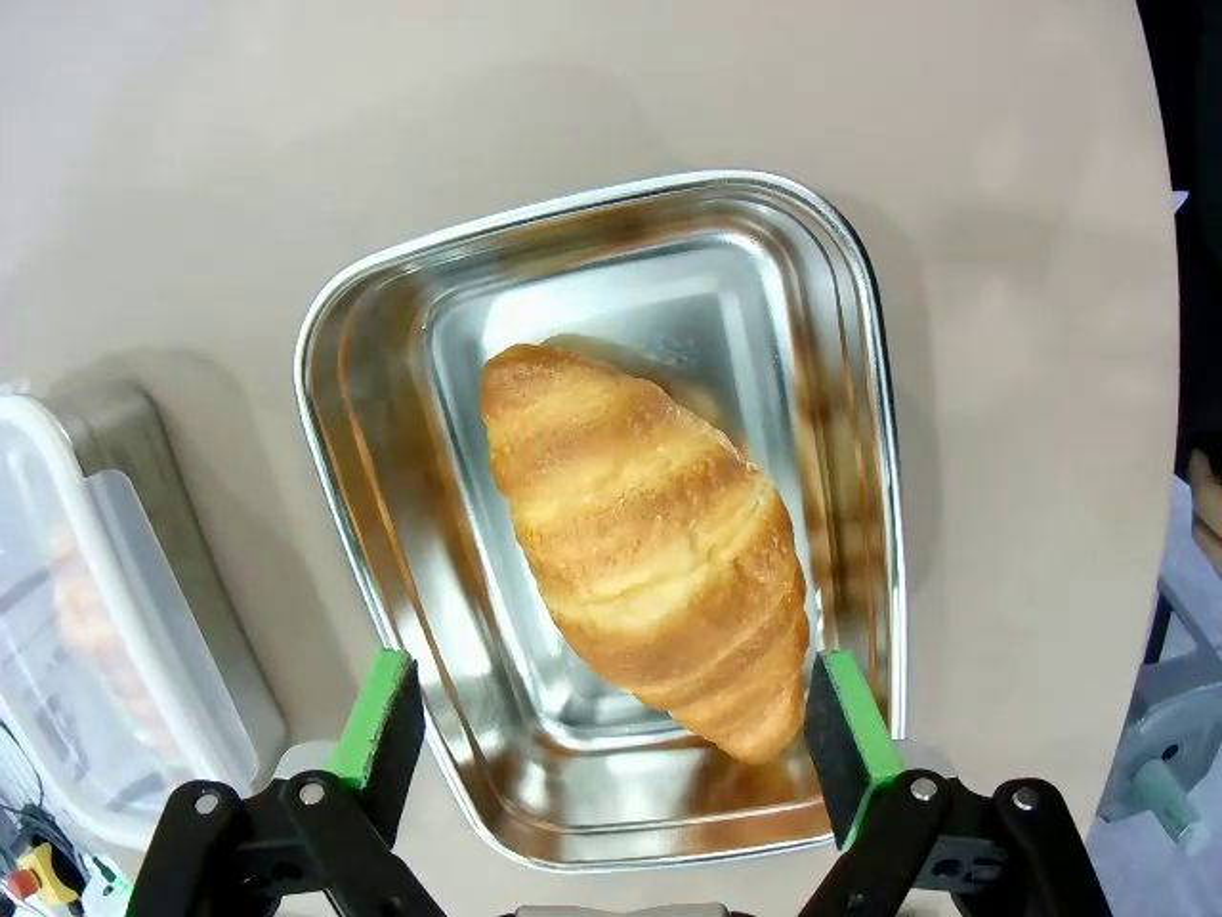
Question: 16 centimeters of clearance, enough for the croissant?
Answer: yes

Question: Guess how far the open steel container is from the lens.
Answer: 16.4 centimeters, roughly.

